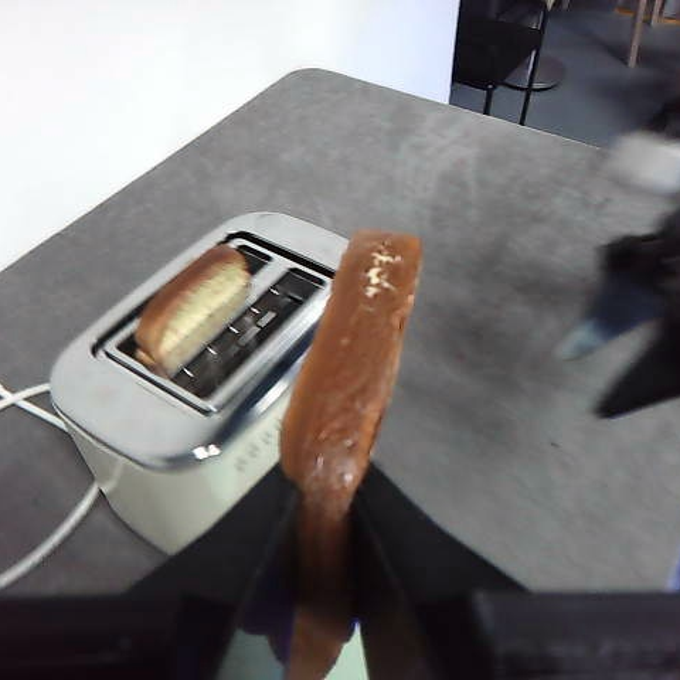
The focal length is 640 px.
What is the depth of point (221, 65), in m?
0.97
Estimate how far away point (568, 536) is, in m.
0.54
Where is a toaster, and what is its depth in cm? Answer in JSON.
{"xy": [173, 446], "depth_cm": 40.6}
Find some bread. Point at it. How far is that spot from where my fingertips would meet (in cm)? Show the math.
Where the fingertips would meet: pixel (323, 470), depth ≈ 13.3 cm
Bread: pixel (191, 308), depth ≈ 45.1 cm
Forward = object depth - fingertip depth = 45.1 - 13.3 = 31.8 cm
Right of the fingertips ≈ -9.2 cm
Down from the fingertips ≈ -5.0 cm
Total distance = sqrt(forward^2 + right^2 + down^2) = sqrt(31.8^2 + (-9.2)^2 + (-5.0)^2) = 33.5 cm
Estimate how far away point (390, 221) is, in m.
0.83
